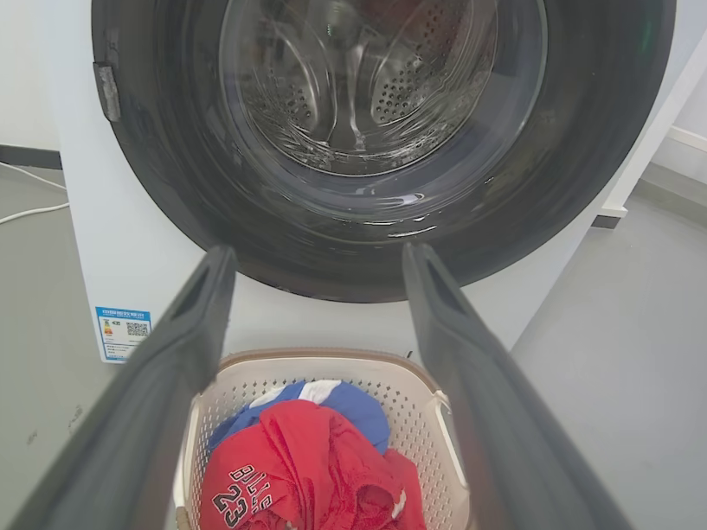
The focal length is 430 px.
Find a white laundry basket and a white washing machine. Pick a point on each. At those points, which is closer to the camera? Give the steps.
White laundry basket: at (259, 371), depth ≈ 53.2 cm
White washing machine: at (343, 94), depth ≈ 44.9 cm
Comparison: 44.9 < 53.2
Closer: white washing machine
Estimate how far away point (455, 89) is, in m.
0.45
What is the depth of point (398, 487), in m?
0.46
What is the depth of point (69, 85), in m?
0.38
